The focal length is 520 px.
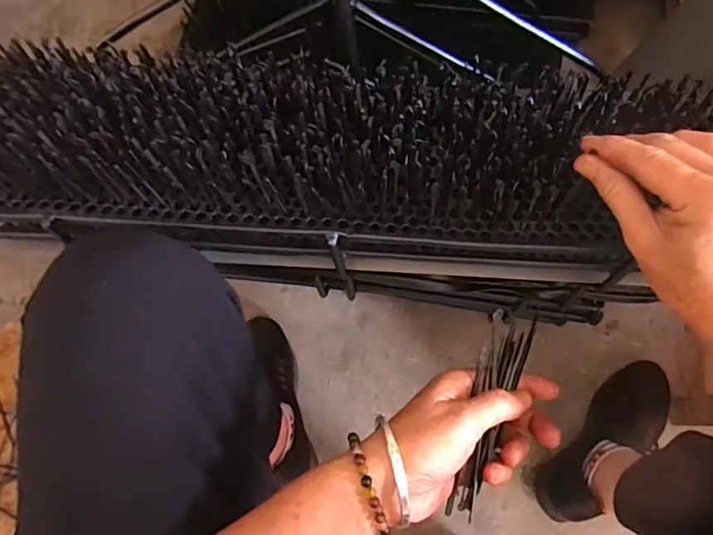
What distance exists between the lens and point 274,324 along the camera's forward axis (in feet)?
2.56

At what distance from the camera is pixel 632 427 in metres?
0.67

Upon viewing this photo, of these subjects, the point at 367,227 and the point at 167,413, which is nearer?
the point at 167,413

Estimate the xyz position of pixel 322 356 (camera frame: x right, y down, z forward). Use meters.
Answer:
(-0.047, 0.133, 0.797)

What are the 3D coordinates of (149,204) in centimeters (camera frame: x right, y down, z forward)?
(-15.4, -4.8, 40.9)

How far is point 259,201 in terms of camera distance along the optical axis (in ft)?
1.30

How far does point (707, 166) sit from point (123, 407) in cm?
35.9

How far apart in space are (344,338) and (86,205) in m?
0.46

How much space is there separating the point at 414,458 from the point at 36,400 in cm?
23.0

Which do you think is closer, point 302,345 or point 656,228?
point 656,228

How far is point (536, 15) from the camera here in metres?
0.81

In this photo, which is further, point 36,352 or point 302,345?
point 302,345

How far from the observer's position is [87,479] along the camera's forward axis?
326 millimetres

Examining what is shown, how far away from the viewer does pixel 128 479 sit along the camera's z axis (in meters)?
0.32

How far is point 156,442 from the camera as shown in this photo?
1.082 feet

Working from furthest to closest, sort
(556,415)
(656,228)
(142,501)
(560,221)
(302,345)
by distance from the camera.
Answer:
(302,345)
(556,415)
(560,221)
(142,501)
(656,228)

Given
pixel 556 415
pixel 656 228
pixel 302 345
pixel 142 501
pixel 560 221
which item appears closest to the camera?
pixel 656 228

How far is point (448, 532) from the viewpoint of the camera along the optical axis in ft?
2.33

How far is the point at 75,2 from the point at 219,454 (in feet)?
3.35

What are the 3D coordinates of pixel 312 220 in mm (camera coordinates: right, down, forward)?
(-32, -36, 396)

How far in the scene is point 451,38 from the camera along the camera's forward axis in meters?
0.78

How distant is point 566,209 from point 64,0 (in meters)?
1.07

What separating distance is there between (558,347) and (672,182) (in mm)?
518
